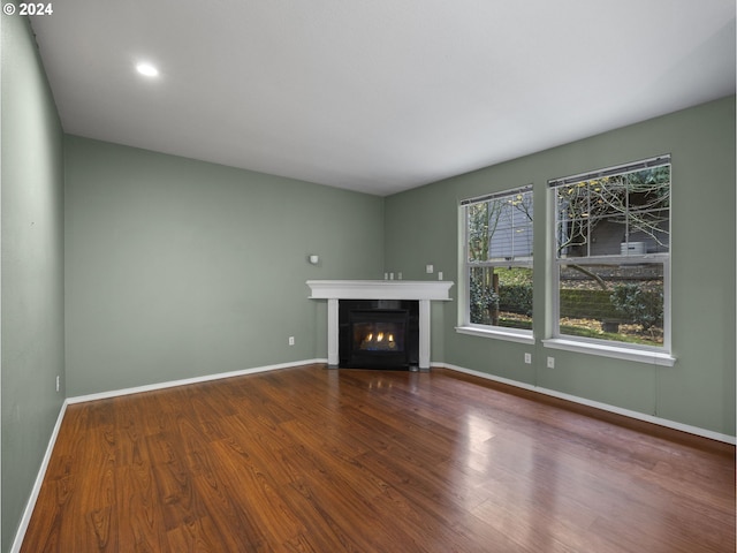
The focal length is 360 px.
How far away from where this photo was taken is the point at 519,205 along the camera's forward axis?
4.05m

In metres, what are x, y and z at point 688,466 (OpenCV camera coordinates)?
(2.05, 1.22, 2.30)

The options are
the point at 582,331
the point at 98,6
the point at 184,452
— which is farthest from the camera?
the point at 582,331

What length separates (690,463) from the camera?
2330 millimetres

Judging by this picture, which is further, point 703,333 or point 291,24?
point 703,333

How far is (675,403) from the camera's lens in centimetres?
284

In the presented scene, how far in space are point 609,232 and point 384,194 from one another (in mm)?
3109

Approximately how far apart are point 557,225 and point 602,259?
0.57 meters

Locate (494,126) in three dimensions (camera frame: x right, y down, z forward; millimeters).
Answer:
(1089, -1297, 3092)

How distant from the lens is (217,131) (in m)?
3.23

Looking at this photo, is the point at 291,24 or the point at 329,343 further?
the point at 329,343

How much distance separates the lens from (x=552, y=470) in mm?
2232

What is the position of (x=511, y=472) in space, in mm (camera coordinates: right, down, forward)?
(881, 1207, 2201)

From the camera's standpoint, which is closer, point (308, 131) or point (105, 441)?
point (105, 441)

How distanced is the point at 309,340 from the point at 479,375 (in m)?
2.23

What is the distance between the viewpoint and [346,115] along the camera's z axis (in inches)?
115

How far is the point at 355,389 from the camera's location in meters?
3.74

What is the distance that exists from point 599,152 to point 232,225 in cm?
389

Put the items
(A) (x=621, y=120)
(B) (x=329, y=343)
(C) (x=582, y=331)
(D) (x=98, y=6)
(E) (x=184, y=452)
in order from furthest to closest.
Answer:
(B) (x=329, y=343) → (C) (x=582, y=331) → (A) (x=621, y=120) → (E) (x=184, y=452) → (D) (x=98, y=6)

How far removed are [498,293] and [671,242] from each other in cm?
174

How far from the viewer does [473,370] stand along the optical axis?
171 inches

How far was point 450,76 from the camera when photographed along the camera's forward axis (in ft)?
7.70

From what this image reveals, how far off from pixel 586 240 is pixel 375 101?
2.42 meters
